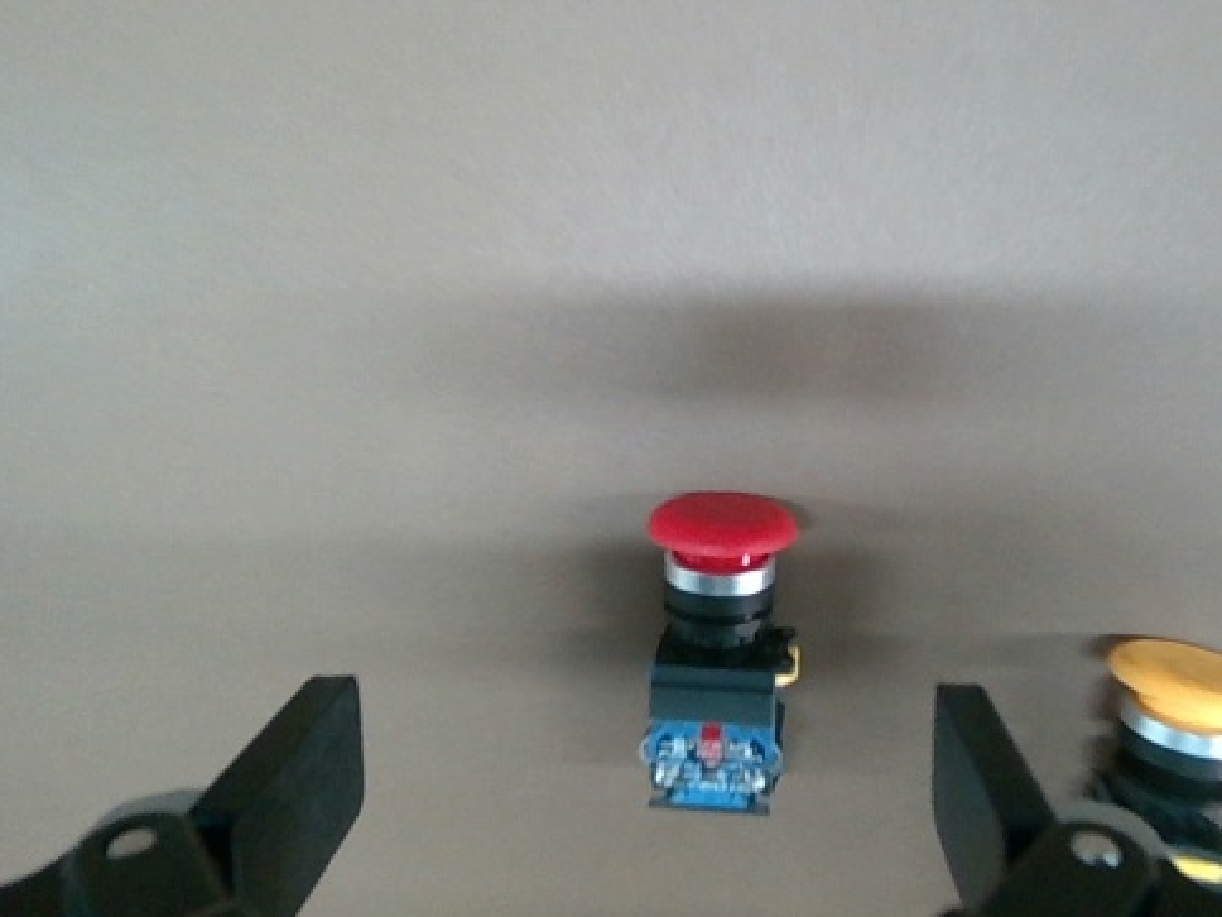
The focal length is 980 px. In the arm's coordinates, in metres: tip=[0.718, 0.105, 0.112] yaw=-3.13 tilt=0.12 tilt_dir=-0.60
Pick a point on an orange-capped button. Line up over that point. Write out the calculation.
Orange-capped button: at (1182, 703)
Spot straight below the gripper: (707, 572)
Gap right in the picture ≈ 0.118 m
Gap up in the picture ≈ -0.033 m
Picture right, in the arm's axes = (cos(yaw), sin(yaw)) = (cos(-3.13), sin(-3.13)) = (-1.000, -0.012)
Picture up, in the arm's axes = (-sin(yaw), cos(yaw)) = (0.012, -1.000)
Move = gap right * picture right + gap up * picture up = 0.118 * (-1.000, -0.012) + (-0.033) * (0.012, -1.000) = (-0.118, 0.032) m
Goal = tip + move = (0.718, 0.105) + (-0.118, 0.032) = (0.600, 0.137) m
Length of the move = sqrt((-0.118)^2 + 0.032^2) = 0.122 m
Lined up already (within 0.02 m)? 0.122 >= 0.02, so no
